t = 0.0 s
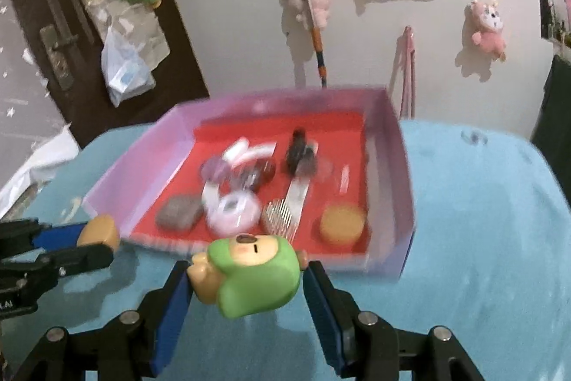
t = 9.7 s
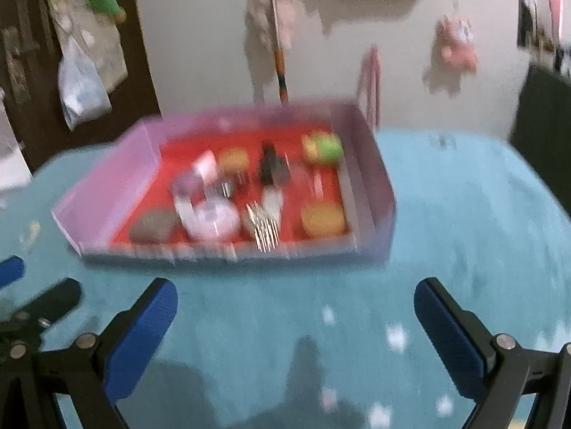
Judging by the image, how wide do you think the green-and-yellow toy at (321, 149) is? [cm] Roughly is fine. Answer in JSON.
{"result_cm": 5}

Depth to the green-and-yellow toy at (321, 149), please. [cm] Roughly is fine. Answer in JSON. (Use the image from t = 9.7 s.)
{"result_cm": 33}

